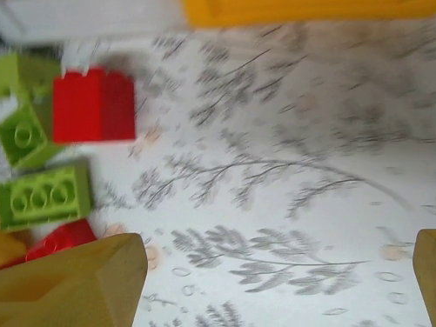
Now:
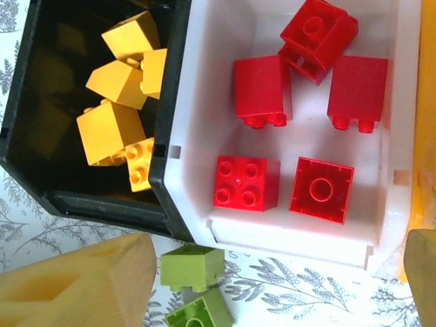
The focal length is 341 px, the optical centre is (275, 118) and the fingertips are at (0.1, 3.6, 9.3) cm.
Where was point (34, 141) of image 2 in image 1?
out of view
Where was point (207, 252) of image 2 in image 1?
[25, 55]
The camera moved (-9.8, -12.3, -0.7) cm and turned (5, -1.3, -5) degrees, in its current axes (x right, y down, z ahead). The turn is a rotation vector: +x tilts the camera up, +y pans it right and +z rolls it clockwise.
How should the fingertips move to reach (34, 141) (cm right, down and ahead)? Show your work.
Match in image 1: out of view, so can't triangulate
Depth by eye ≈ 22.4 cm
Right of the camera ≈ -16.1 cm
Down from the camera ≈ 1.6 cm
From the fingertips = (right, down, depth) - fingertips = (-16.1, 1.6, 22.4) - (0.1, 3.6, 9.3) = (-16.2, -2.0, 13.1) cm
Is that point where the fingertips would close? no
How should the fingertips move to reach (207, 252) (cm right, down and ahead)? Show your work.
Match in image 1: (25, 55)
Lens distortion: small
With the camera's turn undone = (25, 55) rotated by (-5, 1.3, 5) degrees = (45, 66)
Disparity in y = 66 - 252 = -186 px
Pixels from centre = 66 - 118 = -52 px
Depth = (focal length × move down - pixels from centre × move ahead) / disparity = (341 × (-12.3) - (-52) × (-0.7)) / (-186) = (-4194.3 - 36.4) / (-186) = -4230.7 / (-186) = 22.7 cm
Right of the camera = (x - centre x) × depth / focal length = (207 - 275) × 22.7 / 341 = -4.5 cm
Down from the camera = (y - centre y) × depth / focal length = (252 - 118) × 22.7 / 341 = 8.9 cm
From the fingertips = (right, down, depth) - fingertips = (-4.5, 8.9, 22.7) - (0.1, 3.6, 9.3) = (-4.6, 5.3, 13.4) cm
Is that point where the fingertips would close? no
